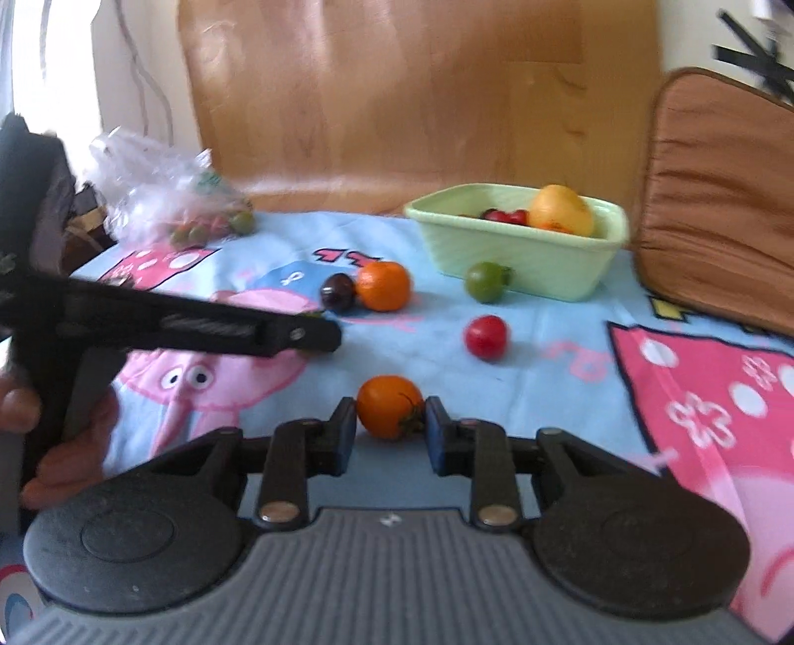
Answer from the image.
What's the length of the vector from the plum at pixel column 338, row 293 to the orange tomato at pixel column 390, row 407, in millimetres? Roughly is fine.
123

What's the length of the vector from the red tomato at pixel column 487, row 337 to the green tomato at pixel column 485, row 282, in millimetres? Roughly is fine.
61

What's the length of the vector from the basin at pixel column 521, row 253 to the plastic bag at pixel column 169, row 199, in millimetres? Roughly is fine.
428

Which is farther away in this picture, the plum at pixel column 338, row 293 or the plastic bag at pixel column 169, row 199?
plastic bag

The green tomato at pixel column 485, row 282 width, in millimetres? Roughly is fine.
29

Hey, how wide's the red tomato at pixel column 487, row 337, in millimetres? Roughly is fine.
26

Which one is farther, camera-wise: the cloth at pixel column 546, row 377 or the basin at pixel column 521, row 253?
basin

